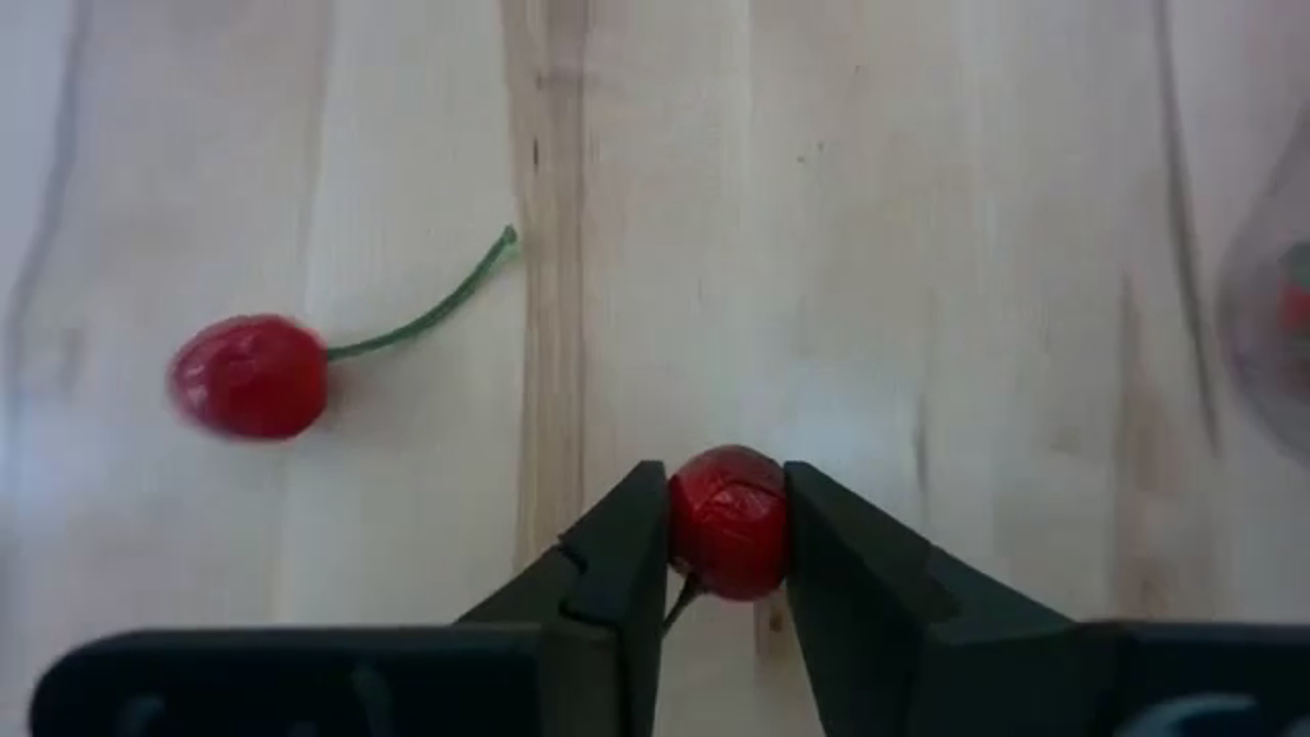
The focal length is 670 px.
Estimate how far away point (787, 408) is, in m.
0.126
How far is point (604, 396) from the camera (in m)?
0.127
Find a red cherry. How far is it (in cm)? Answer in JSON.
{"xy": [248, 375], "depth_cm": 10.8}
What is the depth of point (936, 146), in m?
0.134
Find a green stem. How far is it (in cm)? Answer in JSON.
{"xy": [502, 252], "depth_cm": 13.1}
